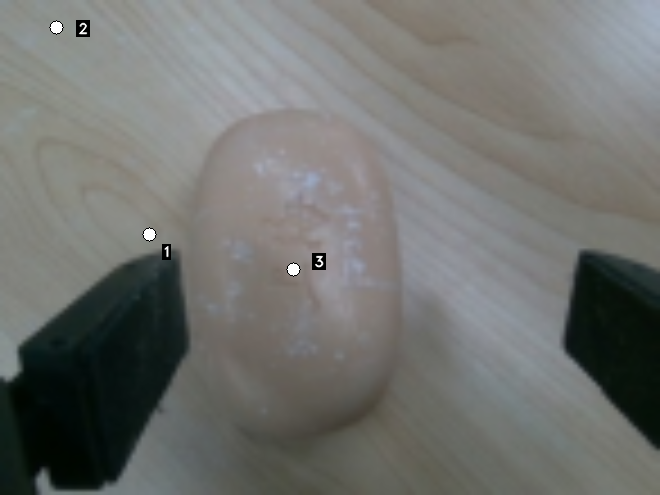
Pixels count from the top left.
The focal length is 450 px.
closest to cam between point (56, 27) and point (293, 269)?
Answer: Closer: point (293, 269)
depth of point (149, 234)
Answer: It's roughly 14.2 cm from the lens.
